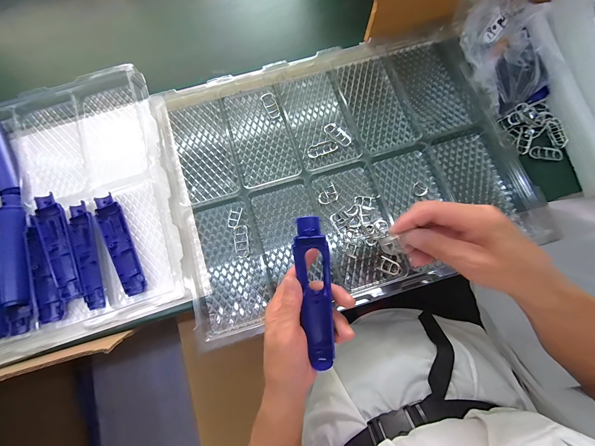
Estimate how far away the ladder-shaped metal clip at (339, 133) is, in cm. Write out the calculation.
Edge pixels: (326, 124), (350, 144)
Physical span ≈ 5.4 cm
Apparent span = √((350 − 326)² + (144 − 124)²) = 31 px
Focal length ≈ 250 px
Depth = focal length × physical span ÷ apparent span = 250 × 5.4 ÷ 31 = 43.5 cm
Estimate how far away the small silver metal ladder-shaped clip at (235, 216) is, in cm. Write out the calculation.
Edge pixels: (238, 207), (232, 228)
Physical span ≈ 3.6 cm
Apparent span = √((238 − 232)² + (228 − 207)²) = 22 px
Depth = focal length × physical span ÷ apparent span = 250 × 3.6 ÷ 22 = 40.9 cm
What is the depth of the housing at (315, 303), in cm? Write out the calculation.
Edge pixels: (306, 215), (325, 370)
Physical span ≈ 17.7 cm
Apparent span = √((325 − 306)² + (370 − 215)²) = 156 px
Depth = focal length × physical span ÷ apparent span = 250 × 17.7 ÷ 156 = 28.4 cm
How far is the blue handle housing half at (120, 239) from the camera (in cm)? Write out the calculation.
Edge pixels: (103, 197), (137, 294)
Physical span ≈ 16.0 cm
Apparent span = √((137 − 103)² + (294 − 197)²) = 103 px
Depth = focal length × physical span ÷ apparent span = 250 × 16.0 ÷ 103 = 38.8 cm
